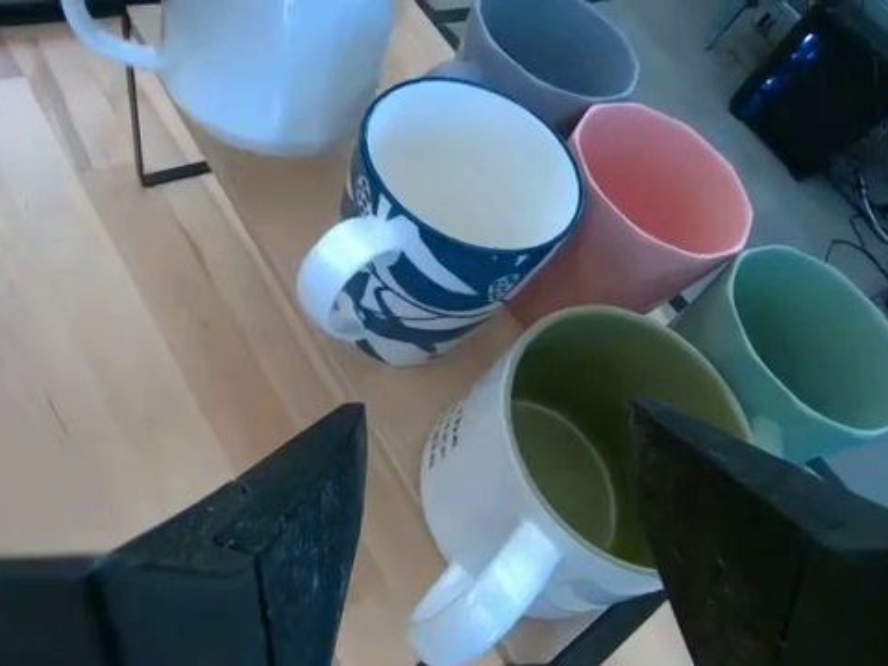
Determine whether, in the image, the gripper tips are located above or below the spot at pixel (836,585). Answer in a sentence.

In the image, the gripper tips are above the spot at pixel (836,585).

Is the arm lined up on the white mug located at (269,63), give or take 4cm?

no

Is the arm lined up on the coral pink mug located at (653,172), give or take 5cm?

no

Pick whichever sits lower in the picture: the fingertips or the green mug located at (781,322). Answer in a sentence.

The fingertips are lower in the picture.

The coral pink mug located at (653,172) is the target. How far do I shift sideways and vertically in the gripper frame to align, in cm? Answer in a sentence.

The alignment correction needed for the coral pink mug located at (653,172) in gripper coordinates is 9.3cm right and 2.6cm up.

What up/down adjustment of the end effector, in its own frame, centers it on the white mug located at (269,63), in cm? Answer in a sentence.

The up/down move of the end effector in its own frame that lines it up with the white mug located at (269,63) is 7.2cm up.

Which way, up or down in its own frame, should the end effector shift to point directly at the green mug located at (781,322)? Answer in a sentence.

In gripper coordinates, pointing straight at the green mug located at (781,322) requires the gripper to move down.

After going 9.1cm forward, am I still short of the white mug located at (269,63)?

yes

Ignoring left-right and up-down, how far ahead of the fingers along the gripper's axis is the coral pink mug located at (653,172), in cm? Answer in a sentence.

Measured along the approach axis, the fingertips are short of the coral pink mug located at (653,172) by 19.7cm.

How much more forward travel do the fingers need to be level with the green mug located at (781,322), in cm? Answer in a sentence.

The forward distance from the fingertips along the gripper's axis to the green mug located at (781,322) is 15.7cm.

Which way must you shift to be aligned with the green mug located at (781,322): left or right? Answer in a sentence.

For alignment with the green mug located at (781,322), the direction of travel is right.

